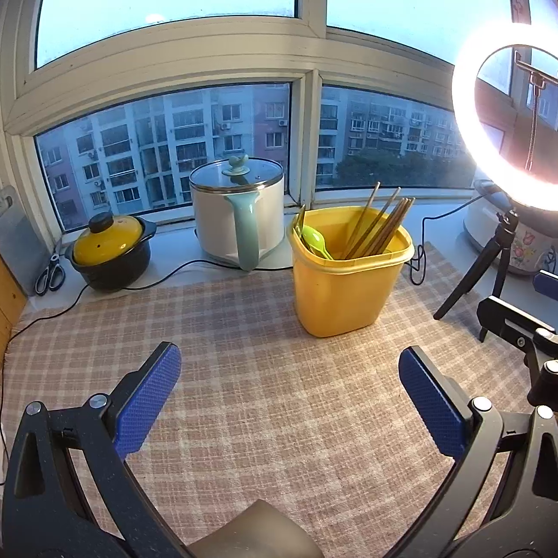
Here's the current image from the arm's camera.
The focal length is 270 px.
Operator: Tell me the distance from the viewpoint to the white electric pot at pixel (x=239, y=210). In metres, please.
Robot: 0.367 metres.
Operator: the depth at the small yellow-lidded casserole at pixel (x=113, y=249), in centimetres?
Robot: 36.8 centimetres.
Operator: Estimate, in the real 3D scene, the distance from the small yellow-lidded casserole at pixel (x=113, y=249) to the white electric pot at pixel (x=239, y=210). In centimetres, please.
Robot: 22.5 centimetres.
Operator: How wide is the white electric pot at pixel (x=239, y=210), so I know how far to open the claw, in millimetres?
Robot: 153 millimetres.
